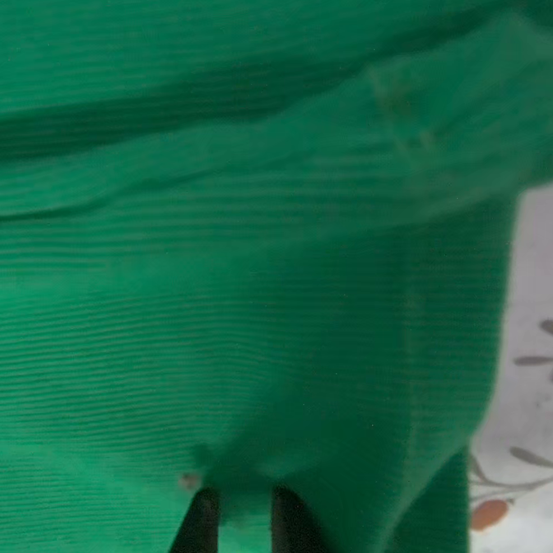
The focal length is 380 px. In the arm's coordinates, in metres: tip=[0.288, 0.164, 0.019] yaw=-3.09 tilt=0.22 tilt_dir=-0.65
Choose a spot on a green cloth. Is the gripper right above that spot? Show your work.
Green cloth: pixel (19, 303)
Where the gripper would land: (245, 499)
Error right in the image ≈ -0.047 m
Error up in the image ≈ 0.052 m
Image right, in the arm's axes = (cos(yaw), sin(yaw)) = (cos(-3.09), sin(-3.09)) = (-0.999, -0.052)
Image up, in the arm's axes = (-sin(yaw), cos(yaw)) = (0.052, -0.999)
Move = error right × image right + error up × image up = -0.047 × (-0.999, -0.052) + 0.052 × (0.052, -0.999) = (0.050, -0.050) m
Target = tip + move = (0.288, 0.164) + (0.050, -0.050) = (0.338, 0.114) m
Length of the move = √(0.050² + (-0.050)²) = 0.071 m
Lined up (within 0.02 m)? 0.071 ≥ 0.02, so no
